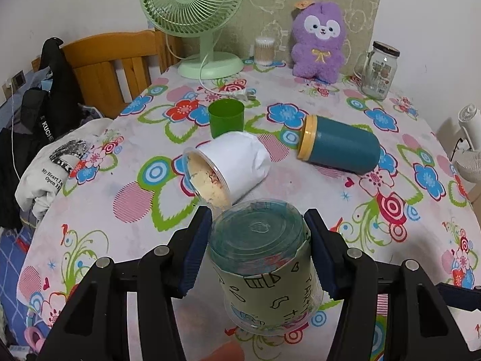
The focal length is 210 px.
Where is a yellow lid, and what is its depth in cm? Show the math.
Location: (307, 138)
Edge pixels: (303, 160), (311, 114)
Apparent span = √((311 - 303)² + (160 - 114)²) = 47 px
True span ≈ 6.0 cm
Distance from the camera = focal length · true span / apparent span = 210 · 6.0 / 47 = 26.8 cm
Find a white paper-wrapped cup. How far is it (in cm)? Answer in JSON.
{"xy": [230, 163], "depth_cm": 18.7}
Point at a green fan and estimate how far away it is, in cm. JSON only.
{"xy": [200, 9], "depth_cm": 31.1}
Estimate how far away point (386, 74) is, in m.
0.40
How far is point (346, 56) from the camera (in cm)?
52.0
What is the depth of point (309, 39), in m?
0.43
